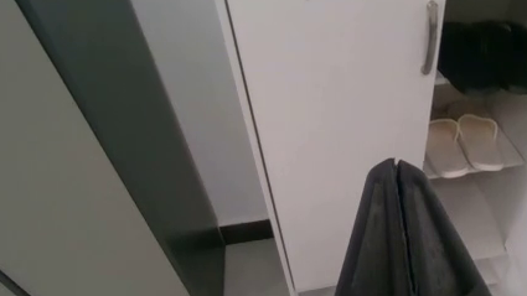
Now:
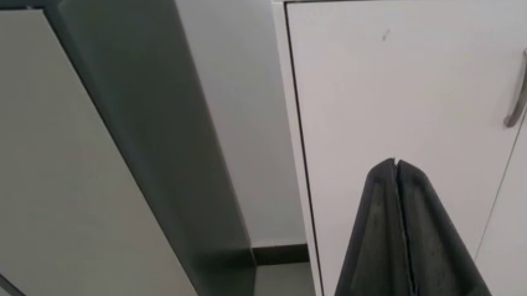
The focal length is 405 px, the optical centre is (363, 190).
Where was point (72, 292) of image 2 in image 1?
[47, 263]
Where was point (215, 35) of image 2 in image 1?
[164, 18]
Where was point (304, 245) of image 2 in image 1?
[267, 221]
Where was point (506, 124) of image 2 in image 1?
[423, 72]
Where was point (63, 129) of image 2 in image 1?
[31, 94]
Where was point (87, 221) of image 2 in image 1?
[57, 185]
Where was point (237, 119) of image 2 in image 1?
[192, 99]
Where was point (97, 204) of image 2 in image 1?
[66, 168]
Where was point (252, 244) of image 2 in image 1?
[219, 223]
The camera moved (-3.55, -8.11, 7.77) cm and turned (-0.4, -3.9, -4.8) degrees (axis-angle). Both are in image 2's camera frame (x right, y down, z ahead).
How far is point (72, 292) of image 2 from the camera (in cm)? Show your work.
Same point in image 1: (47, 263)
Lens distortion: small
Corrected for the turn = (47, 263) rotated by (0.4, 3.9, 4.8) degrees = (85, 232)
Parallax in y = 232 − 292 = -60 px
Pixels from centre = 232 − 190 = 42 px
Depth = (focal length × move down − pixels from centre × move ahead) ÷ parallax = (405 × (-8.11) − 42 × 7.77) ÷ (-60) = (-3284.55 − 326.34) ÷ (-60) = -3610.89 ÷ (-60) = 60.2 cm
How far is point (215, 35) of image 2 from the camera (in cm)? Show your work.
Same point in image 1: (164, 18)
Lens distortion: small
Corrected for the turn = (164, 18) rotated by (0.4, 3.9, 4.8) degrees = (211, 5)
Parallax in y = 5 − 35 = -30 px
Pixels from centre = 5 − 190 = -185 px
Depth = (focal length × move down − pixels from centre × move ahead) ÷ parallax = (405 × (-8.11) − (-185) × 7.77) ÷ (-30) = (-3284.55 − (-1437.45)) ÷ (-30) = -1847.1 ÷ (-30) = 61.6 cm
